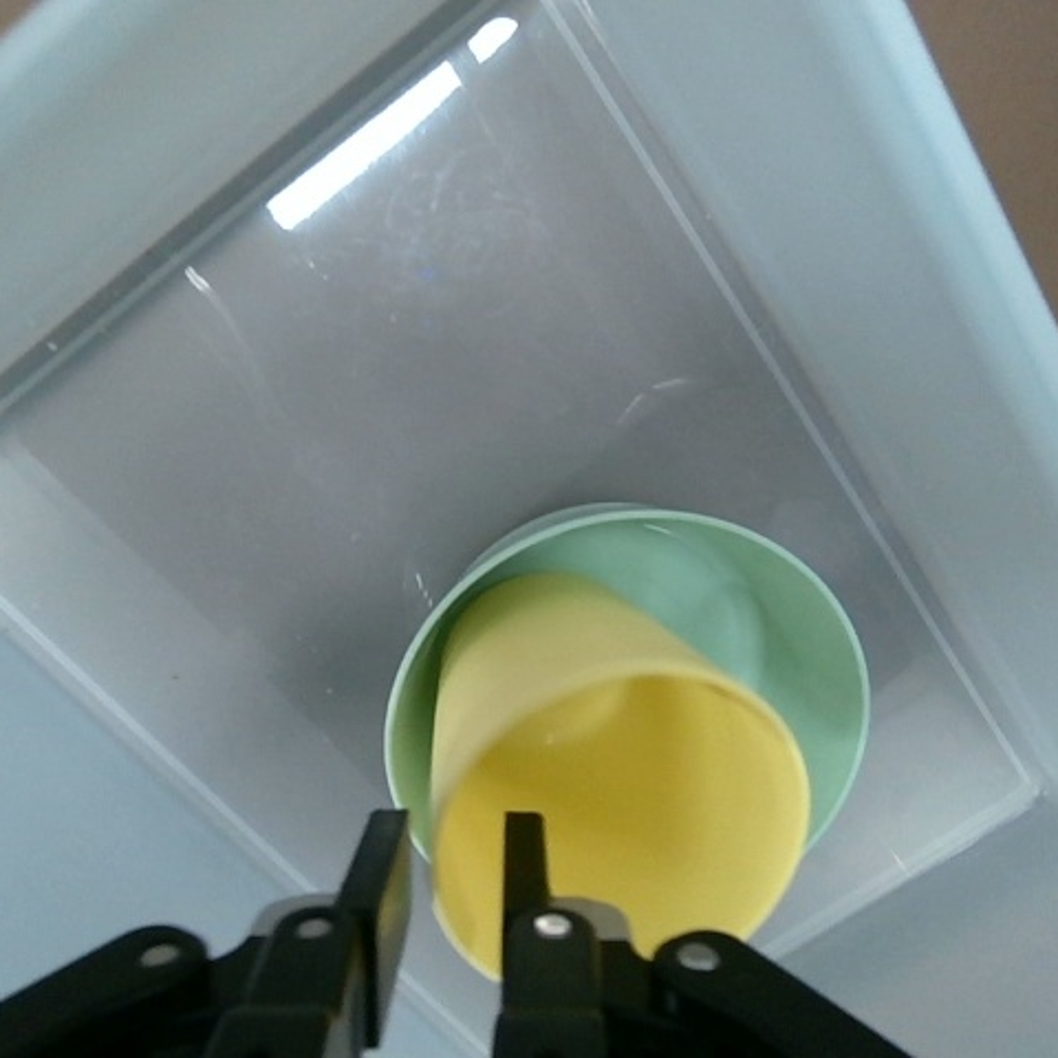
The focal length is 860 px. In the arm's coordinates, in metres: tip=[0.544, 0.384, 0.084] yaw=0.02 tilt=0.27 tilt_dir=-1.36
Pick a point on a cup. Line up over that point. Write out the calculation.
Cup: pixel (624, 807)
Going straight down, the gripper lands at: (455, 849)
Offset right in the image ≈ 0.042 m
Offset up in the image ≈ -0.025 m (as if seen from straight overhead; perspective puts the point's pixel above the landing spot)
Image right, in the arm's axes = (cos(yaw), sin(yaw)) = (cos(0.02), sin(0.02)) = (1.000, 0.020)
Image up, in the arm's axes = (-sin(yaw), cos(yaw)) = (-0.020, 1.000)
Move = offset right · image right + offset up · image up = 0.042 · (1.000, 0.020) + (-0.025) · (-0.020, 1.000) = (0.043, -0.024) m
Goal = tip + move = (0.544, 0.384) + (0.043, -0.024) = (0.587, 0.360) m
Length of the move = √(0.043² + (-0.024)²) = 0.049 m
Lined up already (within 0.02 m)? 0.049 ≥ 0.02, so no
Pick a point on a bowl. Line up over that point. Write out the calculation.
Bowl: pixel (770, 629)
Going straight down, the gripper lands at: (455, 849)
Offset right in the image ≈ 0.088 m
Offset up in the image ≈ 0.006 m
Image right, in the arm's axes = (cos(yaw), sin(yaw)) = (cos(0.02), sin(0.02)) = (1.000, 0.020)
Image up, in the arm's axes = (-sin(yaw), cos(yaw)) = (-0.020, 1.000)
Move = offset right · image right + offset up · image up = 0.088 · (1.000, 0.020) + 0.006 · (-0.020, 1.000) = (0.088, 0.008) m
Goal = tip + move = (0.544, 0.384) + (0.088, 0.008) = (0.632, 0.392) m
Length of the move = √(0.088² + 0.008²) = 0.088 m
Lined up already (within 0.02 m)? 0.088 ≥ 0.02, so no
